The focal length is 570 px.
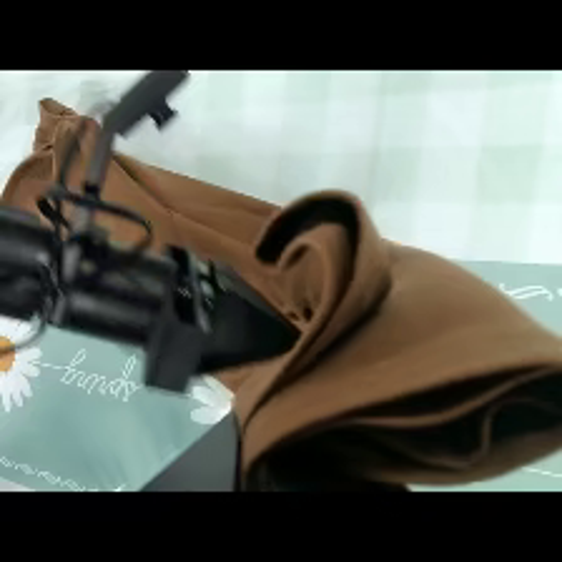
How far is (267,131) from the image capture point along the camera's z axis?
47.9 cm

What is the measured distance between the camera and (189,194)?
51.0cm

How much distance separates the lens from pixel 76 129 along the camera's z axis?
56.7 cm

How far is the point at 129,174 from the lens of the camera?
53.4cm

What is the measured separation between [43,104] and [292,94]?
29.0cm

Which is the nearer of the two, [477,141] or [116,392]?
[477,141]

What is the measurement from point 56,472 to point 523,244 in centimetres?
48.1

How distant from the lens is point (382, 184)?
43.2 cm

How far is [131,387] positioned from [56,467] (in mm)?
132

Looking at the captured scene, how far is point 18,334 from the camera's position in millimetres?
623

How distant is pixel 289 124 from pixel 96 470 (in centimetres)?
37.1

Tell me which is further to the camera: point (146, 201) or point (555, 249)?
point (146, 201)

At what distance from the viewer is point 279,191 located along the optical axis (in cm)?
47.3

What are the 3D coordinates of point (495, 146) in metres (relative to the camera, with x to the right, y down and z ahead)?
(0.172, -0.113, 0.395)

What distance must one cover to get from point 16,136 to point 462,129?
469 mm

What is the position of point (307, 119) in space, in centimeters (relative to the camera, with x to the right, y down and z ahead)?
(5.1, -15.5, 46.1)

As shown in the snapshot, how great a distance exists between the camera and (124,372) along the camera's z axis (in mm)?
551

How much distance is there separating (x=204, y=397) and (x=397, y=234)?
8.42 inches

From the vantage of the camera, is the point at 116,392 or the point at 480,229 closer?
the point at 480,229

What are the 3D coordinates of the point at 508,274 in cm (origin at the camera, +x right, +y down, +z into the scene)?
(17.9, -2.5, 39.0)

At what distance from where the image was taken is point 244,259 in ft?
1.568
